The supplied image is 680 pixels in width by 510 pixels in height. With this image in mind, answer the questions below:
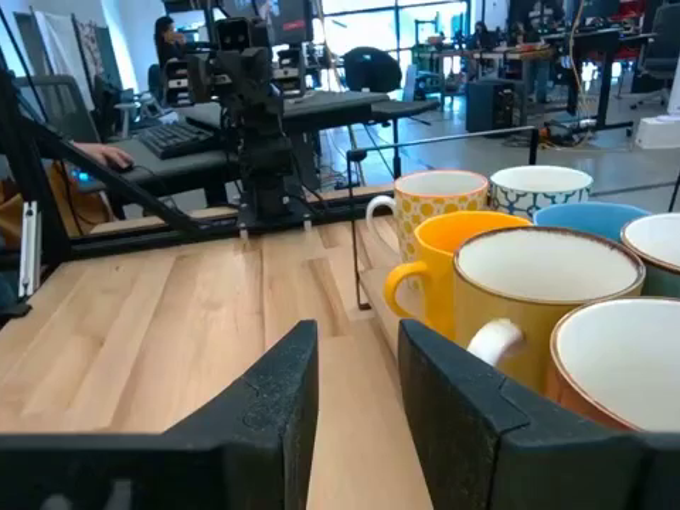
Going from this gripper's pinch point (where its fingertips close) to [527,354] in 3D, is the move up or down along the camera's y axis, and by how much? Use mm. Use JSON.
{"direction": "down", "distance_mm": 28}

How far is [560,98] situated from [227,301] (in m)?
5.201

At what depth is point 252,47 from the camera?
555 mm

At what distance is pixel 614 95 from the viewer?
5.161 meters

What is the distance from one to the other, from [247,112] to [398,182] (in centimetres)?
32.6

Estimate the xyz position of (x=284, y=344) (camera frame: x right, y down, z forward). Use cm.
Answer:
(-1.1, 1.8, 9.2)

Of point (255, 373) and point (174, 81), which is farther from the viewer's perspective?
point (174, 81)

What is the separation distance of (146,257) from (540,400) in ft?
2.449

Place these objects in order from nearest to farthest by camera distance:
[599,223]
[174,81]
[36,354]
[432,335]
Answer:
[432,335], [599,223], [36,354], [174,81]

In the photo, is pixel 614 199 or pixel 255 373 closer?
pixel 255 373

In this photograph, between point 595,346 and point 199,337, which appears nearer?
point 595,346

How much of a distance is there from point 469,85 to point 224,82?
4466 millimetres

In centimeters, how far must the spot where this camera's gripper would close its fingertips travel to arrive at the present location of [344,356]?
35.4

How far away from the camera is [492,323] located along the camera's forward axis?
0.226m

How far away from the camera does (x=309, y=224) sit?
2.570 feet

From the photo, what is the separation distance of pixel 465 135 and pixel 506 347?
13.976 ft

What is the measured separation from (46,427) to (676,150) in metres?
4.885

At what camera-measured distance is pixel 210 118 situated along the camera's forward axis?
46.27 inches

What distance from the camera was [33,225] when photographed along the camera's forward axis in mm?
686

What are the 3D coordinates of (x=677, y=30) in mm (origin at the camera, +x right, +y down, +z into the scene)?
(3145, -2094, 4434)

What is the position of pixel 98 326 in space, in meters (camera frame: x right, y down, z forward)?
(-0.294, 0.087, 0.548)

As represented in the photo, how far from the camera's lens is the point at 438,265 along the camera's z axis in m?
0.325

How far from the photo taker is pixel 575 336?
0.626 ft

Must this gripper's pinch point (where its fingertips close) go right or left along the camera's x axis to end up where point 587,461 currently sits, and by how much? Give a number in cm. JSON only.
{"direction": "right", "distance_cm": 1.8}

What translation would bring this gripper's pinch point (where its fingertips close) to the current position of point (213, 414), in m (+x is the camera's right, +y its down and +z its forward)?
(-0.023, 0.003, -0.046)

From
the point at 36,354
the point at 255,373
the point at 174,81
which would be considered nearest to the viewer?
the point at 255,373

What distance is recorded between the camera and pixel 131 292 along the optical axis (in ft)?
2.035
